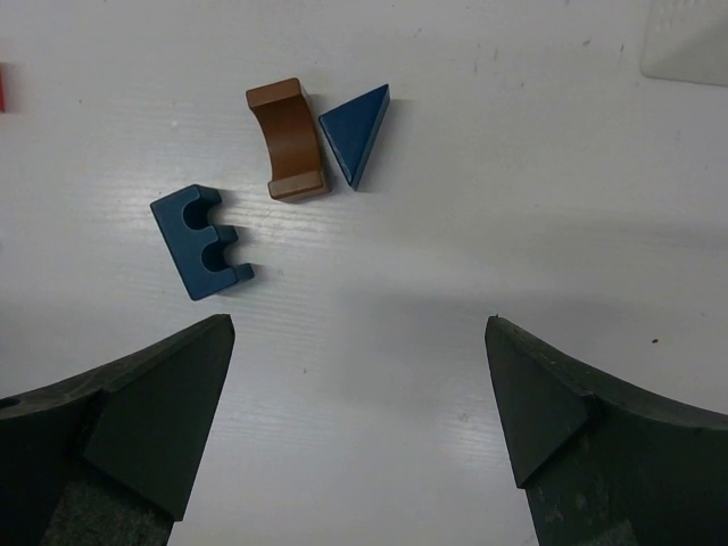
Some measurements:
Input: In the camera's frame, what displacement brings the blue triangle at pixel 349,125 to where the brown arch block at pixel 279,105 is? Give left/right, up/down and forward/back. (in inches) Use signs: + is left and up and forward.
Output: [1.5, 0.5, 0.2]
Input: With respect to the blue notched block at pixel 196,243, is the blue triangle on the right or the left as seen in the photo?
Output: right
Input: To get to the brown arch block at pixel 279,105, what vertical direction in the photo does the blue notched block at pixel 196,243 need to move in?
Output: up
